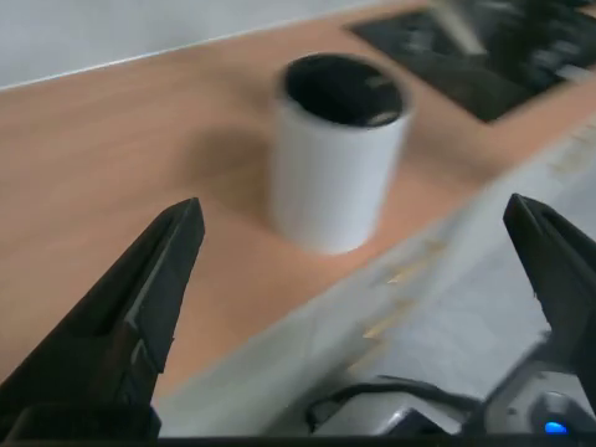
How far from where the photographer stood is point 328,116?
0.38 meters

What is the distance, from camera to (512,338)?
136.2cm

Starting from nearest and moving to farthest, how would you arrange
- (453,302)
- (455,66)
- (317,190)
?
(317,190) < (455,66) < (453,302)

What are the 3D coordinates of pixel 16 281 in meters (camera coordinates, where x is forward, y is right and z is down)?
(0.466, -0.314, 0.065)

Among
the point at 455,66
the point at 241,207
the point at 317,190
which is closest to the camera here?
the point at 317,190

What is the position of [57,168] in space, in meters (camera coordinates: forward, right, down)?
(0.571, -0.330, -0.076)

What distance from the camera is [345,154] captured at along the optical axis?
1.169 feet

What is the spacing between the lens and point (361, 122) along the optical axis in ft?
1.24

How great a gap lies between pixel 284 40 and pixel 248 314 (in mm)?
617

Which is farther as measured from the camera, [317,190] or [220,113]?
[220,113]

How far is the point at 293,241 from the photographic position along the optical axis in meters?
0.49

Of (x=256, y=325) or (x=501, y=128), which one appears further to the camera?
(x=501, y=128)

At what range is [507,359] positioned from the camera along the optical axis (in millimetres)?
1313

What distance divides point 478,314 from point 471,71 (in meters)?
0.91

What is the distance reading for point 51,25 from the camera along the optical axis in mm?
662

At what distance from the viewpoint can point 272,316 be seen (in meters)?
0.46

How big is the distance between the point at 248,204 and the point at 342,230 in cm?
15.9

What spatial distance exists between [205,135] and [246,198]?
14.3 centimetres

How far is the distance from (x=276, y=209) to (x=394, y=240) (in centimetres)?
17.2

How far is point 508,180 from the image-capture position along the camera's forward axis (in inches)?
25.77

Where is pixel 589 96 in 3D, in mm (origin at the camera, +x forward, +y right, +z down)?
(835, 643, -282)

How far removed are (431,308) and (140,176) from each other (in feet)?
3.68

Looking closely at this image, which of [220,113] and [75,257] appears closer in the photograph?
[75,257]
